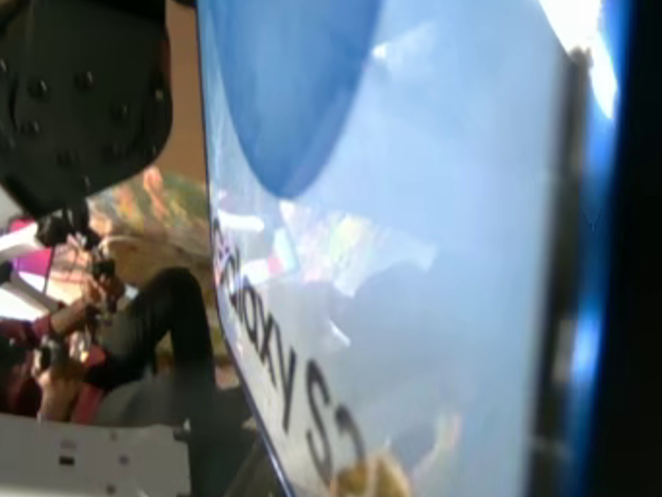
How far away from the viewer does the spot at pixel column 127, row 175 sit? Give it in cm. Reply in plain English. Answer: The distance between the lens and the spot at pixel column 127, row 175 is 22.0 centimetres.
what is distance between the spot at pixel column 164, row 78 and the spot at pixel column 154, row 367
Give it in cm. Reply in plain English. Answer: The direct distance between the spot at pixel column 164, row 78 and the spot at pixel column 154, row 367 works out to 163.2 centimetres.
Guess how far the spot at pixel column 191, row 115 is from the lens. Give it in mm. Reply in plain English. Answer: In camera coordinates, the spot at pixel column 191, row 115 has a depth of 823 millimetres.
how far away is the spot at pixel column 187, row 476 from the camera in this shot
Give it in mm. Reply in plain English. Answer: The z-distance from the camera to the spot at pixel column 187, row 476 is 352 millimetres.
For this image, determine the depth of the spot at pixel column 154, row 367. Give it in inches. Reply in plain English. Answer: The z-distance from the camera to the spot at pixel column 154, row 367 is 68.5 inches.
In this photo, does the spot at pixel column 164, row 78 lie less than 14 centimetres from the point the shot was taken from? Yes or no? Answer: no
